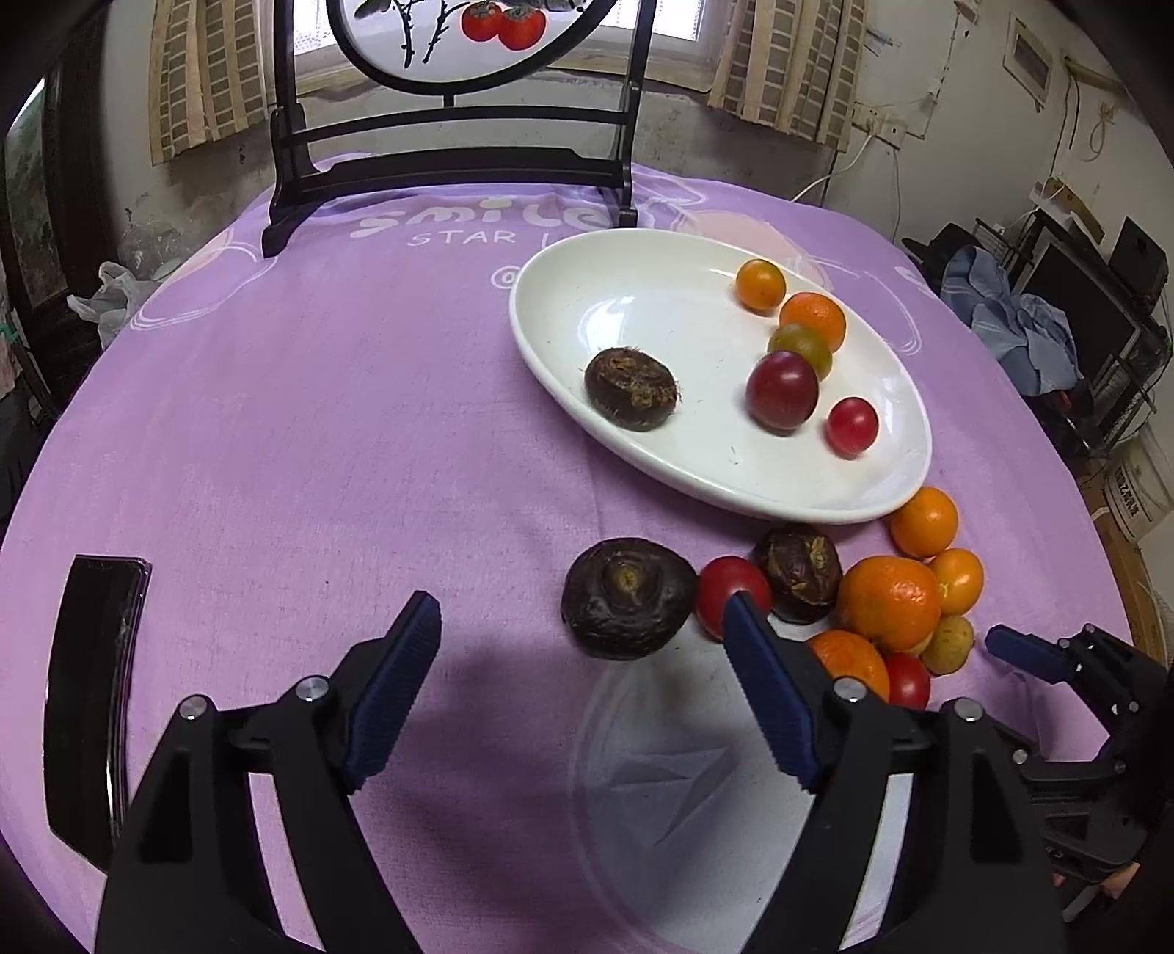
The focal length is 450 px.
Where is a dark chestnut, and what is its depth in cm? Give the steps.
Pixel: (628, 599)
Edge pixels: (565, 581), (686, 618)
Size in pixels = √((686 − 565)² + (618 − 581)²) = 127 px
Physical size ≈ 4.3 cm
Depth = focal length × physical size / size in pixels = 450 × 4.3 / 127 = 15.2 cm
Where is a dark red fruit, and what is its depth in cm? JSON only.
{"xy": [782, 390], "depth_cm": 19.9}
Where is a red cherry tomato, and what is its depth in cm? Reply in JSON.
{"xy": [852, 426], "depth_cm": 20.3}
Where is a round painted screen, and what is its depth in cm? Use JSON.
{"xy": [448, 169], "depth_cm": 35.2}
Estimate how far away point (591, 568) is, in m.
0.15
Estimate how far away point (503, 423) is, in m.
0.21
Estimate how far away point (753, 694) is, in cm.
9.1
